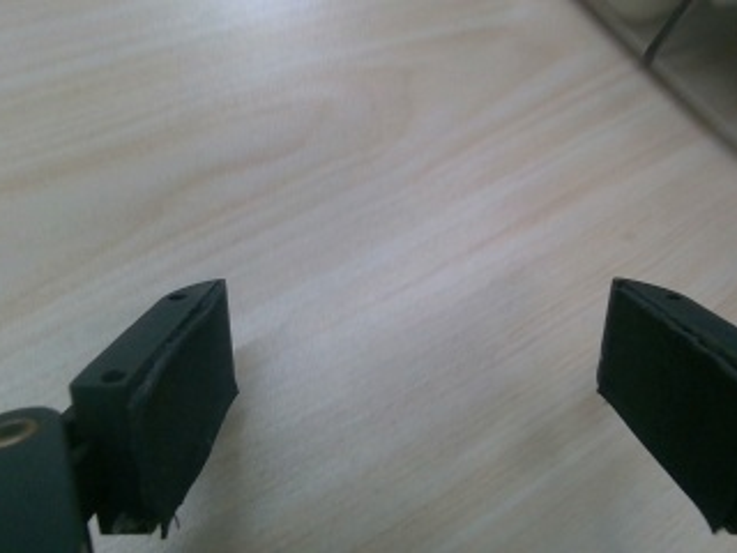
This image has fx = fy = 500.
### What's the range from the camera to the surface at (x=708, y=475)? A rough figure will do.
approx. 7 cm

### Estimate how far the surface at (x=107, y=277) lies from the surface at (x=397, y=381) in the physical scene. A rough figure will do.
approx. 7 cm

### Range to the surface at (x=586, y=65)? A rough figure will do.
approx. 17 cm

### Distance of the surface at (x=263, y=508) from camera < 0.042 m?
no

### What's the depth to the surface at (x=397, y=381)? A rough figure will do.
approx. 11 cm

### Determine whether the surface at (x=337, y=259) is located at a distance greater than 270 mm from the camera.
no

